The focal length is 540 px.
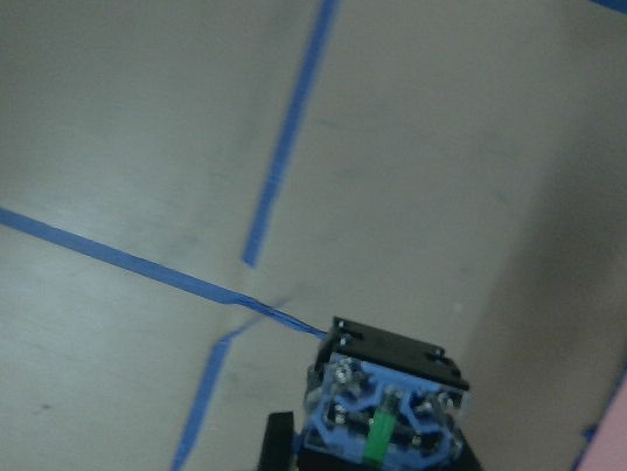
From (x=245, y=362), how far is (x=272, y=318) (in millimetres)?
33

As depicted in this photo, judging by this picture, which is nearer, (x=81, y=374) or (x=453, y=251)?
(x=453, y=251)

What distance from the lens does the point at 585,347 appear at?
319mm

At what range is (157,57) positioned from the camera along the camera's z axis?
322 mm

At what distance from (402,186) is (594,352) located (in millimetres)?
152

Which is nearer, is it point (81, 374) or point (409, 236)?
point (409, 236)

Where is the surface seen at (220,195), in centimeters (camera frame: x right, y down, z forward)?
(-5.6, -2.4, 32.7)

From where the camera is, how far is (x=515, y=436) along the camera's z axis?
327 mm

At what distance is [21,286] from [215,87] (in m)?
0.174

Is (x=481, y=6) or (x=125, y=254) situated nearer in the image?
(x=481, y=6)

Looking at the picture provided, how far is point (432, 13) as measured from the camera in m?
0.309

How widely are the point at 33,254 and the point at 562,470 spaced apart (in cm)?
35.3

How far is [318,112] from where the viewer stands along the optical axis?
0.318m

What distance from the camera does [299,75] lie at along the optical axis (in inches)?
12.48

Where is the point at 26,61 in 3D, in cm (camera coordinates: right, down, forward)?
(-17.1, -10.4, 32.7)

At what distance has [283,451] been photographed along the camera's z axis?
0.133 m

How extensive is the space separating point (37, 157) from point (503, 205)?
0.921 feet

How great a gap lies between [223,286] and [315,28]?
0.161m

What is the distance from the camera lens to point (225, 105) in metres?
0.322

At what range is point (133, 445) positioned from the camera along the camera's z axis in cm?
34.5

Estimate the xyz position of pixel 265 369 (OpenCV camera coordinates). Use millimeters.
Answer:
(-30, 83, 334)
